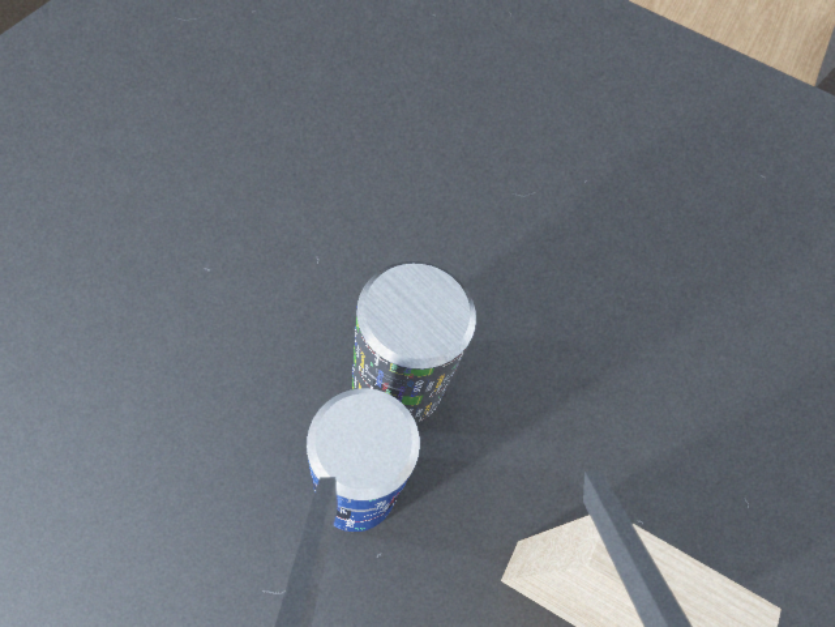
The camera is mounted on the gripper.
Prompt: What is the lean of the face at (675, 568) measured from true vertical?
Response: 90 deg

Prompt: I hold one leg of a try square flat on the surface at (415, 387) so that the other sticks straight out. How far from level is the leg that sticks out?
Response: 0 deg

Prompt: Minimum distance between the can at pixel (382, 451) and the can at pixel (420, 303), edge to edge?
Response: 2.1cm

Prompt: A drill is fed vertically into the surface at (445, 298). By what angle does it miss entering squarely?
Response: 0 deg

